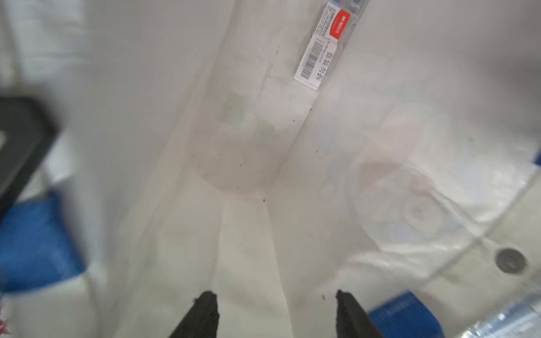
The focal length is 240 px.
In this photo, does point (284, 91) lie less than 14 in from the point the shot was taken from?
yes
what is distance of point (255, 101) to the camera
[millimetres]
279 mm
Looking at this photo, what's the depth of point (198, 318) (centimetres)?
7.9 cm
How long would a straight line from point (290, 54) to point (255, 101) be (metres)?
0.060 m
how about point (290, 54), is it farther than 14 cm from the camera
yes
